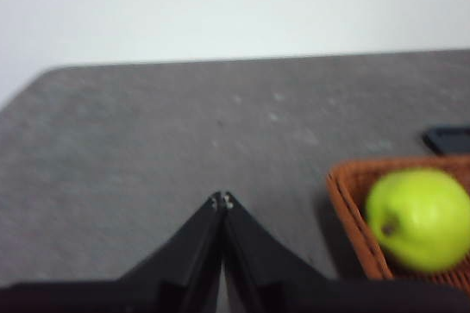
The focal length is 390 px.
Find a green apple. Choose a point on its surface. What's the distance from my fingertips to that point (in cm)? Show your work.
Where the fingertips would meet: at (222, 205), depth ≈ 13.3 cm
Green apple: at (421, 219), depth ≈ 25.9 cm
Ahead = object depth - fingertip depth = 25.9 - 13.3 = 12.6 cm
Right of the fingertips ≈ 13.1 cm
Down from the fingertips ≈ 3.4 cm
Straight-line distance = √(ahead² + right² + down²) = √(12.6² + 13.1² + 3.4²) = 18.5 cm
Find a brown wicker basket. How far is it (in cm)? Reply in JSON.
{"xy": [345, 196], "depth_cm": 29.8}
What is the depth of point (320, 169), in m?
0.45
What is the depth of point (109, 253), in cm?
34.6
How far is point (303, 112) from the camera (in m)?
0.57
